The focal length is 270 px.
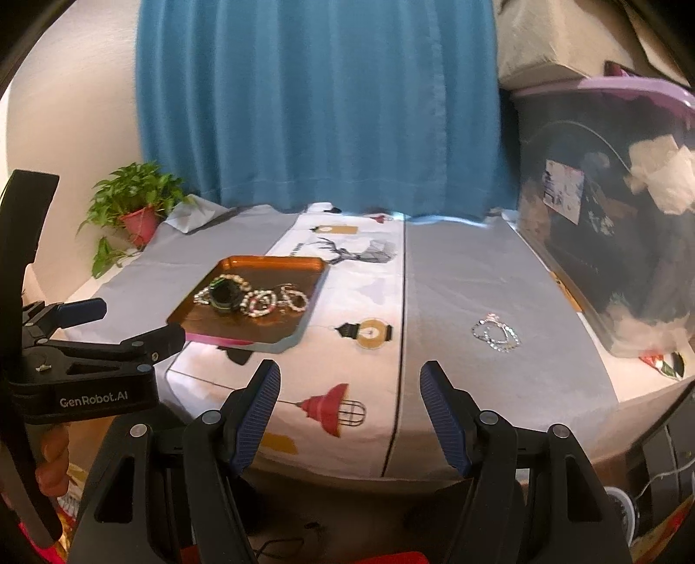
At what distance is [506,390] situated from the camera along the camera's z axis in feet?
0.905

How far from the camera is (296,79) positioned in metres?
0.598

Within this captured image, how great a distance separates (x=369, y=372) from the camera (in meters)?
0.321

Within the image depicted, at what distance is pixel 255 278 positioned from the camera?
521mm

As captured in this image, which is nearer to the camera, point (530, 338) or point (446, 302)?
point (530, 338)

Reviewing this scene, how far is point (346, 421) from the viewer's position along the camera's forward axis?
0.889 ft

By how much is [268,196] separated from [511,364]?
0.858 m

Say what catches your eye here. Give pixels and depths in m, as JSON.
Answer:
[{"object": "grey-clothed worktop", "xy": [500, 295], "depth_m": 0.437}]

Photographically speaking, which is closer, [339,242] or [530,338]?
[530,338]

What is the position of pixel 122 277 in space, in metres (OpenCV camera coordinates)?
(-0.661, -0.048, 0.574)

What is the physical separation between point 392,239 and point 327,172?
1.091 feet

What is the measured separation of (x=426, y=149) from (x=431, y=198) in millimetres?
142

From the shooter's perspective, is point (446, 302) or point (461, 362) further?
point (446, 302)

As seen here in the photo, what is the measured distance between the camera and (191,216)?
2.511 feet

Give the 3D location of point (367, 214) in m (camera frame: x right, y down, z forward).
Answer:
(0.059, -0.248, 0.807)

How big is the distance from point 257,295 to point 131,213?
0.651m

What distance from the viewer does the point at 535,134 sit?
1.523 ft

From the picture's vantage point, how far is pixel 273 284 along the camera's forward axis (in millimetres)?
500
